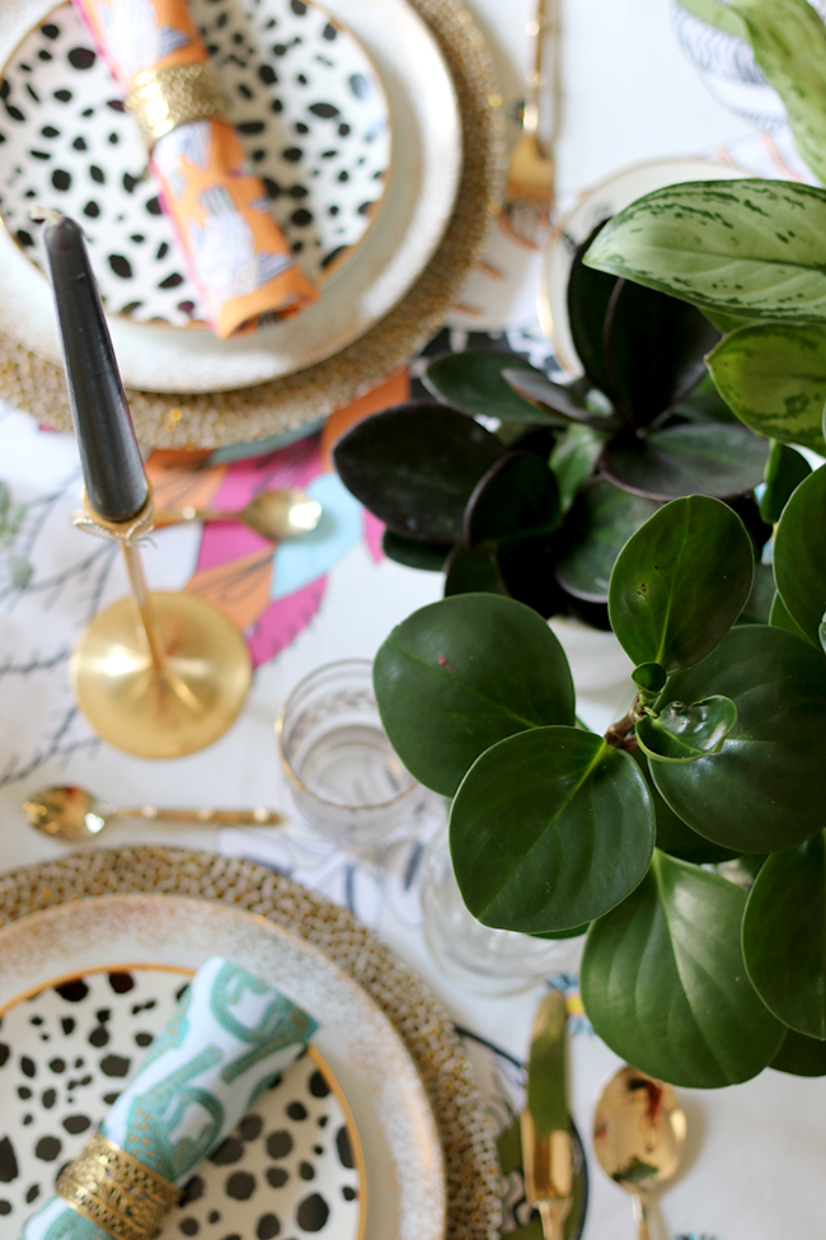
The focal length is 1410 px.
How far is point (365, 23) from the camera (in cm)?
69.7
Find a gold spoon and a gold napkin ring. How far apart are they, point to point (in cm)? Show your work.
Gold spoon: at (97, 815), depth ≈ 61.4 cm
Gold napkin ring: at (174, 98), depth ≈ 64.2 cm
Offset in the image plane ≈ 32.4 cm
Depth offset = 64.2 - 61.4 = 2.8 cm
Total distance = √(offset in the image plane² + depth offset²) = √(32.4² + 2.8²) = 32.5 cm
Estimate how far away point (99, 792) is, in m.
0.62
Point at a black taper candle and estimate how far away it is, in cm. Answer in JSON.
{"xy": [94, 380], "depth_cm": 44.7}
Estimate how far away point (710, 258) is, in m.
0.45
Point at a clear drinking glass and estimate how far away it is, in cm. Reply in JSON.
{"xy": [343, 757], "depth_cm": 66.2}
